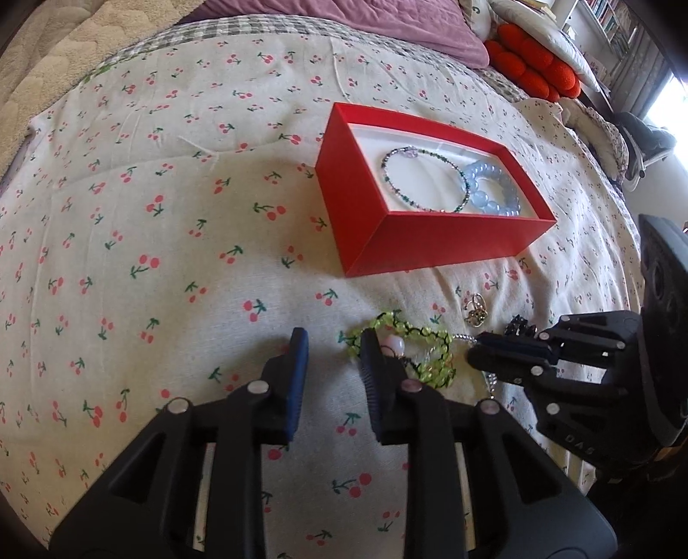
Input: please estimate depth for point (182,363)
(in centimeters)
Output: 10 cm
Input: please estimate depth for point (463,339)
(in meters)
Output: 0.15 m
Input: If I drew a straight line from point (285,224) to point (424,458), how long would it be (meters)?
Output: 0.13 m
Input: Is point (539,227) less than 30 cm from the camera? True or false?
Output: true
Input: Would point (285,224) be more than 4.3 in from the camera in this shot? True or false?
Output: true
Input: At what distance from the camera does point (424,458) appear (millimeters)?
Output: 49 mm
